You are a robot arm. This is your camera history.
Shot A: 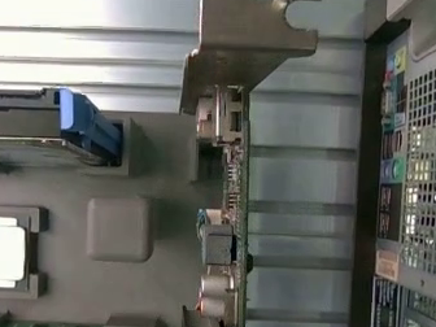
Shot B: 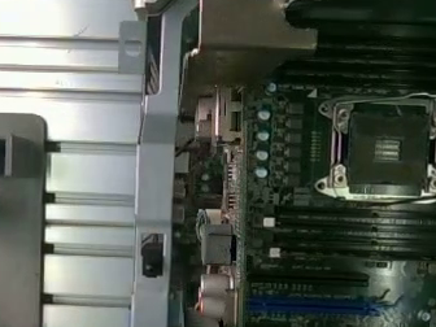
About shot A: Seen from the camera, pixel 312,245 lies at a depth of 375 mm.
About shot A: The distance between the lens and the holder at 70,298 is 358 mm.
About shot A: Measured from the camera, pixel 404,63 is 335 mm away.
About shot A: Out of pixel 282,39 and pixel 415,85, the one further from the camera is pixel 415,85.
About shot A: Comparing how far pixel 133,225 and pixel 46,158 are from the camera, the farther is pixel 46,158.
